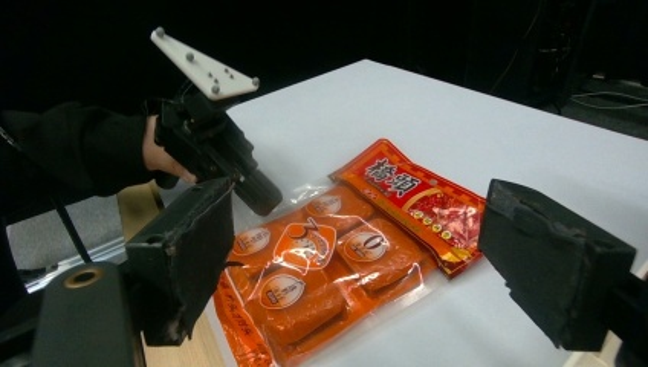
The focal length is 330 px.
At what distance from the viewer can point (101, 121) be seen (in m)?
0.335

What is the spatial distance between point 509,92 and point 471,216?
4.951ft

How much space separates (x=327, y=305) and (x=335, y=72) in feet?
1.832

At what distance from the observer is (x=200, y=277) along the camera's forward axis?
0.073m

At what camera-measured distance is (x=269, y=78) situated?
129.2cm

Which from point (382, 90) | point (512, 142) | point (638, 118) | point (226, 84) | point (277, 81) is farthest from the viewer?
point (638, 118)

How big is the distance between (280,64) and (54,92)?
28.49 inches

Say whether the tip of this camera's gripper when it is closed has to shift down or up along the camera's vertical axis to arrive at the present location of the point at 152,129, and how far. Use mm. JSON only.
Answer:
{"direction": "up", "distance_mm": 60}

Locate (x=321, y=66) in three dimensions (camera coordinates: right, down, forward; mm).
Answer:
(-6, -495, 1411)

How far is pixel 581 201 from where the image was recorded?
1.057ft

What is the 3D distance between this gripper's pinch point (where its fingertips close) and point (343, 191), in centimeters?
24.5

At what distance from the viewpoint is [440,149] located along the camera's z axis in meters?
0.427

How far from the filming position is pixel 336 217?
1.052 ft

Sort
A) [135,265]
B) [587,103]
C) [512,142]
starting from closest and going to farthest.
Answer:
[135,265], [512,142], [587,103]

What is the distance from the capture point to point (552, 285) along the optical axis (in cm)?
7.0

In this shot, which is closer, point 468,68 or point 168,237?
point 168,237

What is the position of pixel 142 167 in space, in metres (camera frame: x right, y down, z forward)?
(-0.185, -0.016, 0.340)

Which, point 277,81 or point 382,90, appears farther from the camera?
point 277,81

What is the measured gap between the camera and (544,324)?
0.073 metres

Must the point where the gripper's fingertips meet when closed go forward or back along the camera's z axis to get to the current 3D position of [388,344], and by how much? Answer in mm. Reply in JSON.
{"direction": "forward", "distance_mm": 126}

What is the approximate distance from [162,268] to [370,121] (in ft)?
1.556

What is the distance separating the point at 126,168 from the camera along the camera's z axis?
339 millimetres

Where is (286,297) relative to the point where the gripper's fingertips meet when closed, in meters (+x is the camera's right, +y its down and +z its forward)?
(-0.037, 0.082, 0.145)

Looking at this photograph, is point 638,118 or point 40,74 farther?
point 638,118

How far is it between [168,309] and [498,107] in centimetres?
53.4

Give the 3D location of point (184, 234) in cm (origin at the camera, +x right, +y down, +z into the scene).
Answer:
(-2.8, 1.0, 6.6)

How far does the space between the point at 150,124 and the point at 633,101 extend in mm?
2167
